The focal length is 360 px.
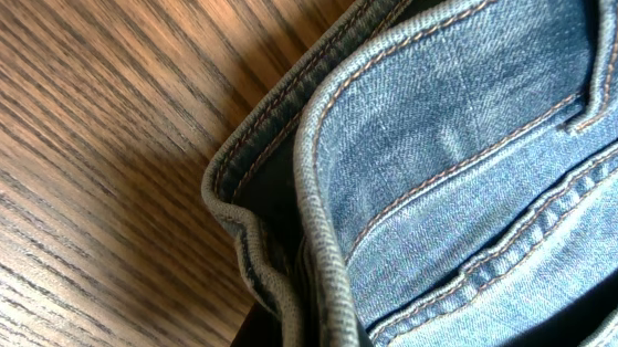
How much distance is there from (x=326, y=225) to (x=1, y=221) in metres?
0.070

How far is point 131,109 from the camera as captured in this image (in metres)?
0.080

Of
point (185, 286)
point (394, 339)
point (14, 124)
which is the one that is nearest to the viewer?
point (14, 124)

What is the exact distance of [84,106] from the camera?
0.250ft

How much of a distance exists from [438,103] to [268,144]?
0.047 meters

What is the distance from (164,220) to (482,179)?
0.094 meters

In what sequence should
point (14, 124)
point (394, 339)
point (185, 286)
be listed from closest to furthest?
point (14, 124) → point (185, 286) → point (394, 339)

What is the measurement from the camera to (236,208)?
0.084m

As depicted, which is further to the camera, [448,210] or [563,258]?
[563,258]

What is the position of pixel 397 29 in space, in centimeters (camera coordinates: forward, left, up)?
(8.3, -2.0, 3.3)

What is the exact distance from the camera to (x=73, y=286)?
0.084 m

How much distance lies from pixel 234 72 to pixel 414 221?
68 mm

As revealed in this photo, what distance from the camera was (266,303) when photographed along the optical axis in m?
0.074

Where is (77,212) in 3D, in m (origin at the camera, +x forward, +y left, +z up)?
(0.080, 0.053, -0.009)

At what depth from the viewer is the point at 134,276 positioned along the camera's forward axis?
8.9cm

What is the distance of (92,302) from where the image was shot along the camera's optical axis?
0.283ft

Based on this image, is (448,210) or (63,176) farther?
(448,210)

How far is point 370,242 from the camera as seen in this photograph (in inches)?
4.21

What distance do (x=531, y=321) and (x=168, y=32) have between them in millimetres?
161

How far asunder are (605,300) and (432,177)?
110 millimetres

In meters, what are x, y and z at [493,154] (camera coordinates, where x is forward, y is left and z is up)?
(0.111, -0.057, 0.006)

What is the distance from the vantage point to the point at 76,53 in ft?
0.241
